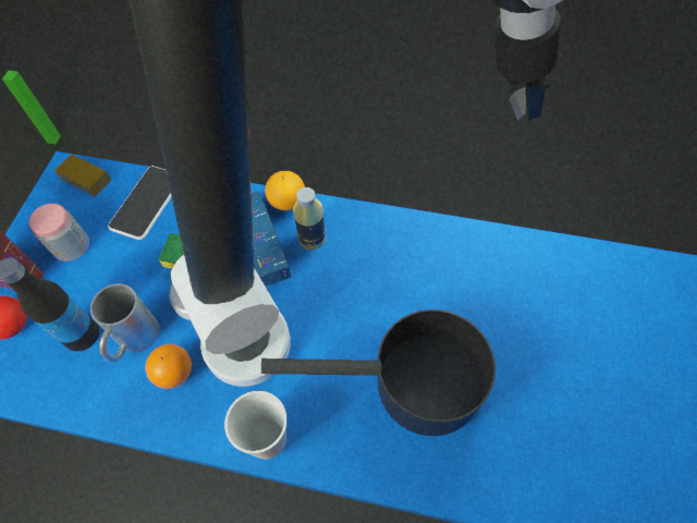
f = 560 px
> Which is the more distant of the pot at x=419, y=371 and the block at x=83, y=175?
the block
> Quick one: depth of the point at x=53, y=213?
96.0 centimetres
> Let me know the depth of the point at x=554, y=148.
212.8 centimetres
> depth from camera for the point at x=142, y=189
109.2 centimetres
